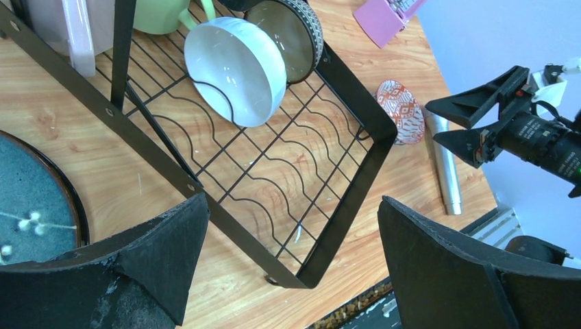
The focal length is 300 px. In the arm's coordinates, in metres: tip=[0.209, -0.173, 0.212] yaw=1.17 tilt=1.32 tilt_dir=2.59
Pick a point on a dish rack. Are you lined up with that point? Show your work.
Dish rack: at (285, 173)
Spot straight below the gripper: (196, 246)
Error right in the image ~ 0.105 m
Error up in the image ~ 0.104 m
Image right, in the arm's axes = (cos(yaw), sin(yaw)) = (cos(1.17), sin(1.17)) = (0.390, 0.921)
Image up, in the arm's axes = (-sin(yaw), cos(yaw)) = (-0.921, 0.390)
Move = error right * image right + error up * image up = 0.105 * (0.390, 0.921) + 0.104 * (-0.921, 0.390) = (-0.055, 0.137) m
Goal = tip + move = (0.209, -0.173) + (-0.055, 0.137) = (0.154, -0.036) m
Length of the move = sqrt((-0.055)**2 + 0.137**2) = 0.148 m
Lined up (within 0.02 m)? 0.148 >= 0.02, so no
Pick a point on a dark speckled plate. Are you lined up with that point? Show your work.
Dark speckled plate: at (43, 218)
Spot straight below the gripper: (196, 246)
Error right in the image ~ -0.124 m
Error up in the image ~ 0.005 m
Image right, in the arm's axes = (cos(yaw), sin(yaw)) = (cos(1.17), sin(1.17)) = (0.390, 0.921)
Image up, in the arm's axes = (-sin(yaw), cos(yaw)) = (-0.921, 0.390)
Move = error right * image right + error up * image up = -0.124 * (0.390, 0.921) + 0.005 * (-0.921, 0.390) = (-0.053, -0.112) m
Goal = tip + move = (0.209, -0.173) + (-0.053, -0.112) = (0.156, -0.285) m
Length of the move = sqrt((-0.053)**2 + (-0.112)**2) = 0.124 m
Lined up (within 0.02 m)? 0.124 >= 0.02, so no
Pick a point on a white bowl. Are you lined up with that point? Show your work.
White bowl: at (233, 55)
Spot straight below the gripper: (196, 246)
Error right in the image ~ -0.003 m
Error up in the image ~ 0.202 m
Image right, in the arm's axes = (cos(yaw), sin(yaw)) = (cos(1.17), sin(1.17)) = (0.390, 0.921)
Image up, in the arm's axes = (-sin(yaw), cos(yaw)) = (-0.921, 0.390)
Move = error right * image right + error up * image up = -0.003 * (0.390, 0.921) + 0.202 * (-0.921, 0.390) = (-0.187, 0.076) m
Goal = tip + move = (0.209, -0.173) + (-0.187, 0.076) = (0.022, -0.097) m
Length of the move = sqrt((-0.187)**2 + 0.076**2) = 0.202 m
Lined up (within 0.02 m)? 0.202 >= 0.02, so no
